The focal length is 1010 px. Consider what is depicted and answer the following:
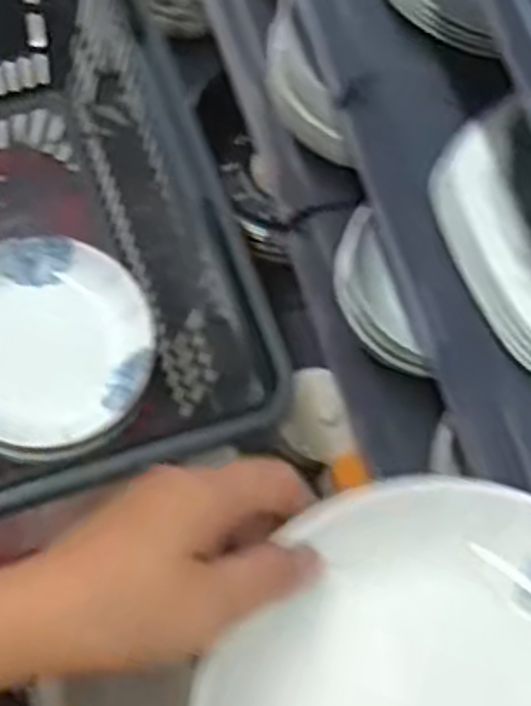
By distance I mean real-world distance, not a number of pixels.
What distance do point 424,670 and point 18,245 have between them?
0.513 meters

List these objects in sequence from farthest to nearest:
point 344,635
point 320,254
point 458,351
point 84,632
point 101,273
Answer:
1. point 320,254
2. point 101,273
3. point 458,351
4. point 344,635
5. point 84,632

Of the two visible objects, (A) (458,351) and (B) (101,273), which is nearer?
(A) (458,351)

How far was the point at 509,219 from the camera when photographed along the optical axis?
669 millimetres

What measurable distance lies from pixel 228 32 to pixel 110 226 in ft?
0.863

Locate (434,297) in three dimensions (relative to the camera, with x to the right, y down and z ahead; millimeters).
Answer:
(118, -40, 732)

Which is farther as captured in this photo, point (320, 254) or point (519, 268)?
point (320, 254)

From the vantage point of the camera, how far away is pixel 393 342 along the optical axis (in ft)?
2.805

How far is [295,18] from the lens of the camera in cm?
83.4

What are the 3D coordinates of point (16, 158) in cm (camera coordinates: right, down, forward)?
(-23.4, -18.3, 91.8)

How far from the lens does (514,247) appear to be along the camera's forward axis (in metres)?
0.667

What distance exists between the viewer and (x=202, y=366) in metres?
0.786

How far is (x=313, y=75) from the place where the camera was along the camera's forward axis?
84.6 cm

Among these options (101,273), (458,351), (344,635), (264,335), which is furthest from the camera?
(101,273)

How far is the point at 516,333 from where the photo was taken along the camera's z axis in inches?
26.33

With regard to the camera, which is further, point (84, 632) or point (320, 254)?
point (320, 254)

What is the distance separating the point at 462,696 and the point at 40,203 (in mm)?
647

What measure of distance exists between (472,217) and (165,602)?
1.347 feet

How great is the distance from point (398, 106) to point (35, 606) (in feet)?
1.580

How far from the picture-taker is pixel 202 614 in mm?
344

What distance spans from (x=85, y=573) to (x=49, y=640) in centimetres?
2.5

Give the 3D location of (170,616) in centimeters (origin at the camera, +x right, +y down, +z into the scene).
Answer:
(-3.2, 8.7, 34.0)

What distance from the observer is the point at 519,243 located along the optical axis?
2.185 feet
